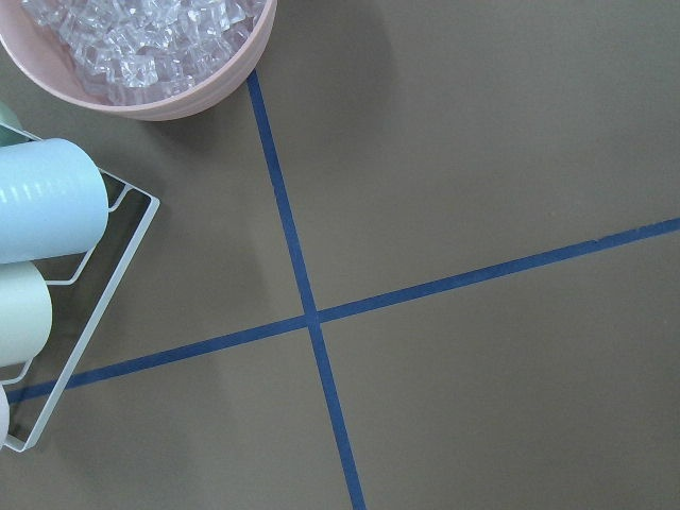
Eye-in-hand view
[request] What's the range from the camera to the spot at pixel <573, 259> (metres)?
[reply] From where the picture was taken, the spot at pixel <573, 259> is about 0.397 metres away.
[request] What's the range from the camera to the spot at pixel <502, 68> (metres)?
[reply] From where the picture was taken, the spot at pixel <502, 68> is about 0.411 metres away.
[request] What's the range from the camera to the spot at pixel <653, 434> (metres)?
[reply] From where the picture was taken, the spot at pixel <653, 434> is about 0.384 metres away.
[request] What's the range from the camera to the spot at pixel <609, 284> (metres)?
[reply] From where the picture was taken, the spot at pixel <609, 284> is about 0.394 metres away.
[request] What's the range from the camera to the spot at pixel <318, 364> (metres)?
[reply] From where the picture was taken, the spot at pixel <318, 364> is about 0.400 metres away.
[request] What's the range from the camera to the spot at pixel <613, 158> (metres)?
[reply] From where the picture was taken, the spot at pixel <613, 158> is about 0.402 metres away.
